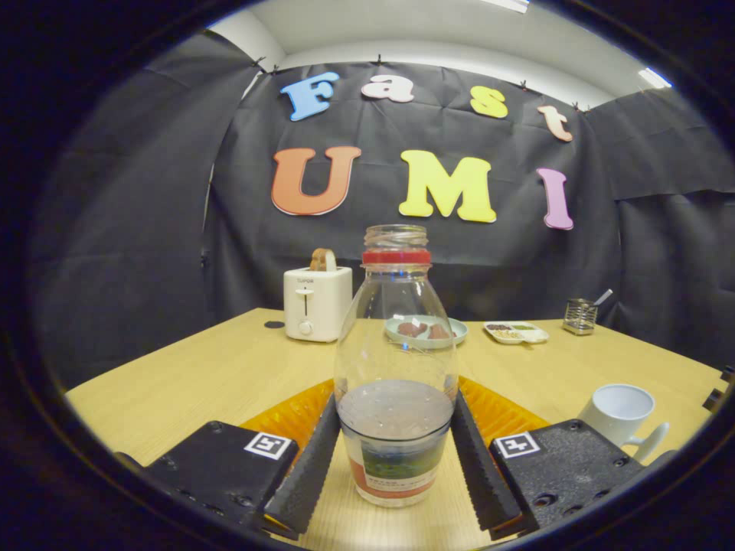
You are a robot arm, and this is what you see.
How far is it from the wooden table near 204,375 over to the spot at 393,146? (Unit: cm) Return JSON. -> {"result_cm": 94.0}
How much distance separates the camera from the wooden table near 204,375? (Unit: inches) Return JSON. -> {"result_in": 12.3}
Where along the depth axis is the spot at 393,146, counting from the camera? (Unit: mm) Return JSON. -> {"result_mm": 800}
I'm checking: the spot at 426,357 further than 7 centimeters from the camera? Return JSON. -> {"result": true}
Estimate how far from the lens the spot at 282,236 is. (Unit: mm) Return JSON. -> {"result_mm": 794}
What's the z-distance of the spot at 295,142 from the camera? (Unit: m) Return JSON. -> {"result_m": 0.806}
